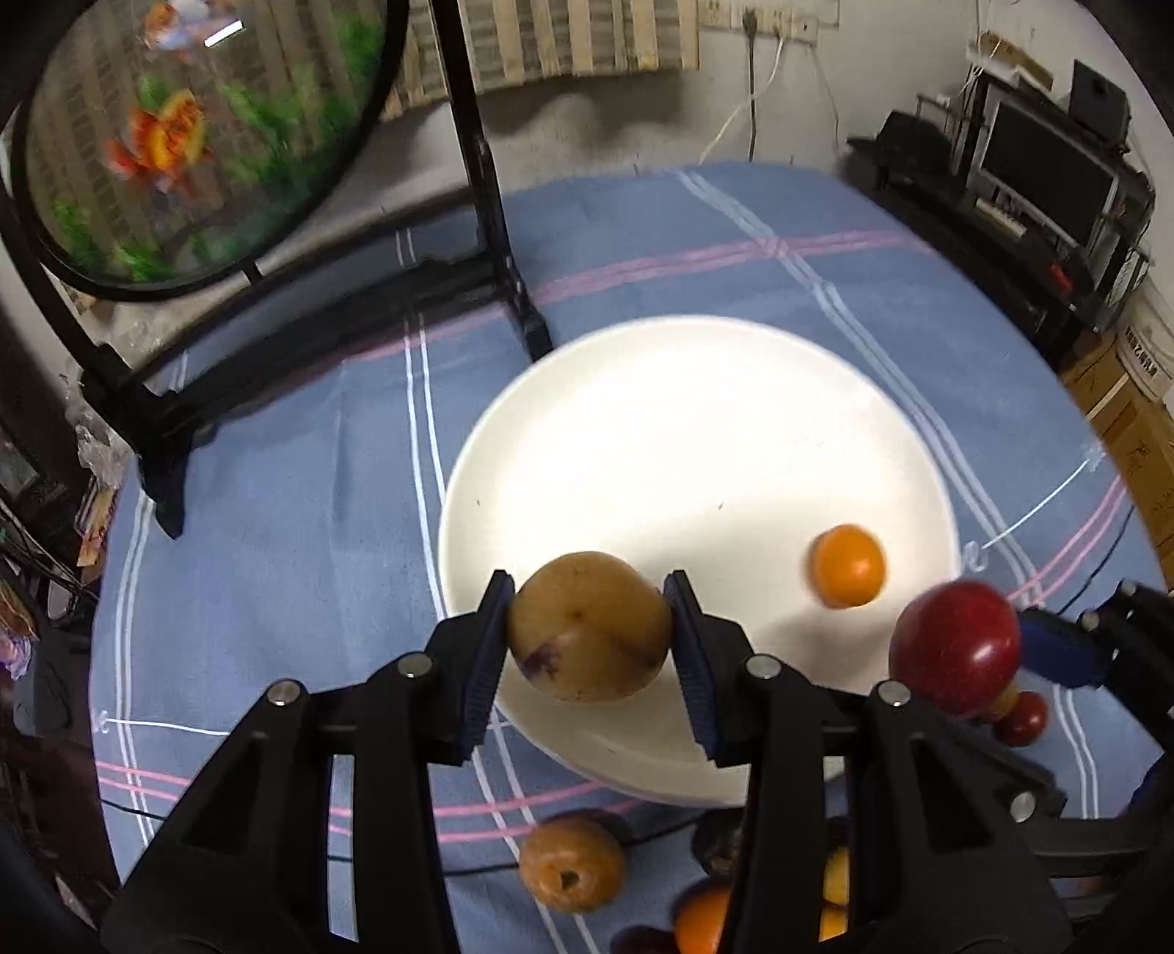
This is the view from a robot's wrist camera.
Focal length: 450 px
**Question:** The tan-brown round fruit width?
**Answer:** Around 3.9 centimeters, I'd say.

**Question:** Which is farther out, the tan-brown round fruit or the white plate?
**Answer:** The white plate, by depth.

**Question:** Kindly provide the distance between the white plate near (661, 412) and the tan-brown round fruit near (589, 626).
**Answer:** Just about 17.8 centimeters.

